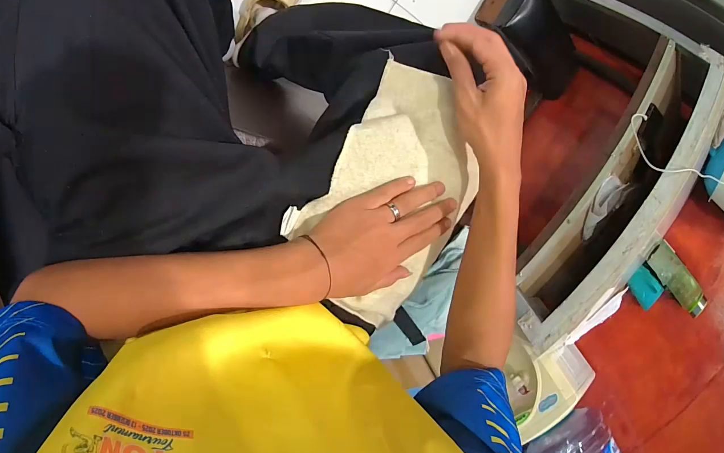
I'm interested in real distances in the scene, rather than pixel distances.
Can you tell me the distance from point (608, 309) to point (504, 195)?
854 millimetres

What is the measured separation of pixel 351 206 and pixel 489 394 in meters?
0.223

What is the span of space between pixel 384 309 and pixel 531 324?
44.1 cm

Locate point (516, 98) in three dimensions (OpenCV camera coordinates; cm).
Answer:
(13.3, -10.2, 25.7)

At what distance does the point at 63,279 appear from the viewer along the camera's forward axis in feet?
0.604

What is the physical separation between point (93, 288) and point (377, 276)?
241mm

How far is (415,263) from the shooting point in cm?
36.8

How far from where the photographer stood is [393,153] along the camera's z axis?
1.061ft

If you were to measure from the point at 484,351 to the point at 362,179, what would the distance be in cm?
21.4

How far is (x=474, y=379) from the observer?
0.307 metres

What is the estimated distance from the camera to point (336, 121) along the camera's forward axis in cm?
35.1

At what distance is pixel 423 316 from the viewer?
53.9 centimetres

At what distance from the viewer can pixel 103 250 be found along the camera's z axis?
0.209 meters

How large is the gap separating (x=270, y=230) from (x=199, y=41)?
0.564 feet

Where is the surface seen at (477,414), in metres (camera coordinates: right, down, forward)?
(0.110, 0.166, 0.270)

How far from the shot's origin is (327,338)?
0.304 meters

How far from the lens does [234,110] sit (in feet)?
2.044

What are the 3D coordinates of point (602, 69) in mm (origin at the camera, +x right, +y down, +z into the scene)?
(892, -518, 938)
